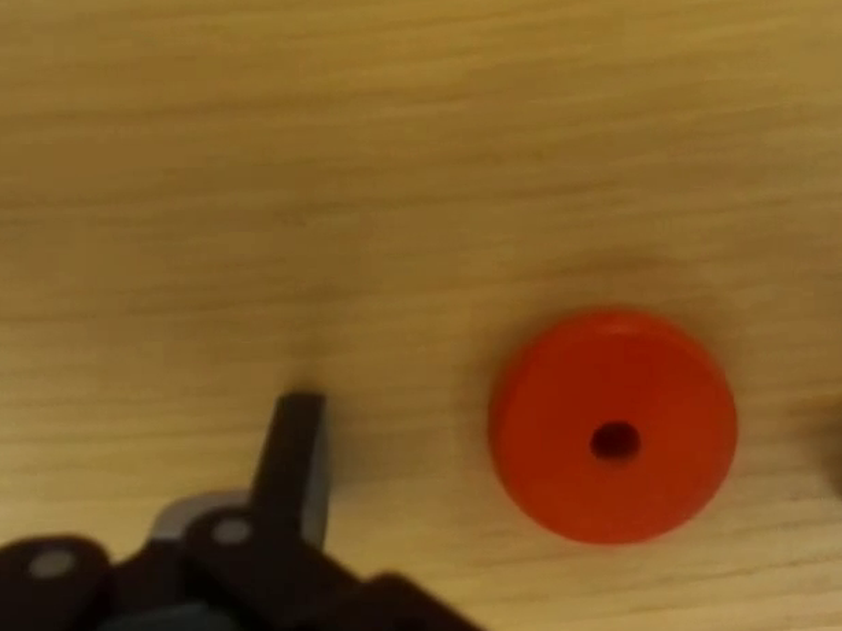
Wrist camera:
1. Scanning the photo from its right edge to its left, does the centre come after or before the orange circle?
After.
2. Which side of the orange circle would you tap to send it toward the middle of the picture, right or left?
Right.
